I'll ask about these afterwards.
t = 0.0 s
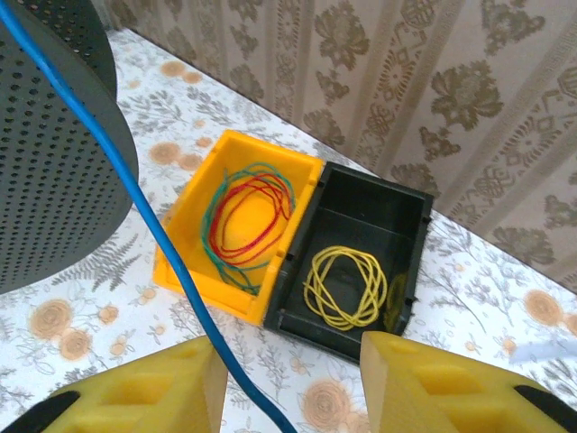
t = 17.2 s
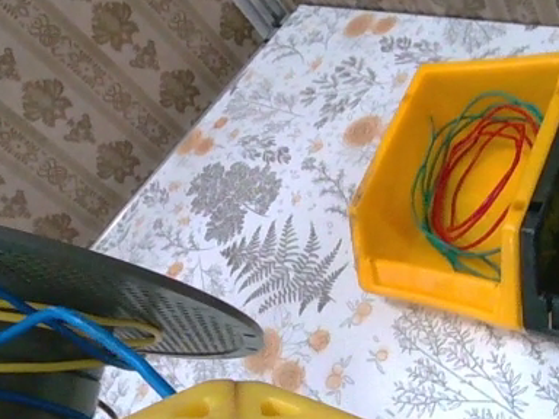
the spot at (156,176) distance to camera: 772 millimeters.
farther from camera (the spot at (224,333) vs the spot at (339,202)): The spot at (339,202).
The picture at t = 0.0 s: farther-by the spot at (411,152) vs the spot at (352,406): 85 millimeters.
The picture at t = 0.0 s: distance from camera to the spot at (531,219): 375 millimeters.
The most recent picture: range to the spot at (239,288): 556 millimeters.
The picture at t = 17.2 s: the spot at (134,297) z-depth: 167 millimeters.
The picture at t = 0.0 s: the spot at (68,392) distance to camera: 64 millimeters.
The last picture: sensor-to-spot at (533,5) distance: 511 millimeters.
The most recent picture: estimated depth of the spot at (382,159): 430 millimeters.
